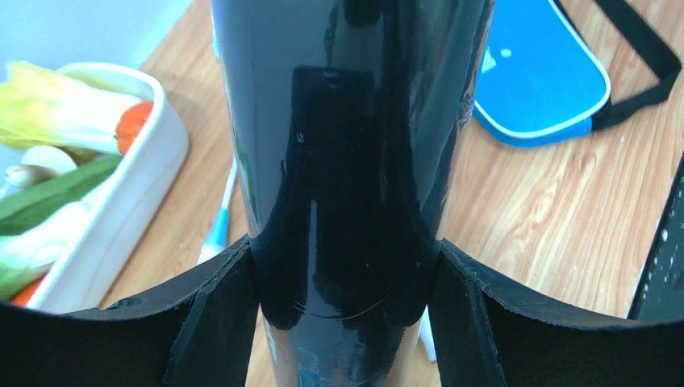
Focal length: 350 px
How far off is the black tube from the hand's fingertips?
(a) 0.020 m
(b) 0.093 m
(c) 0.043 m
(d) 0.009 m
(b)

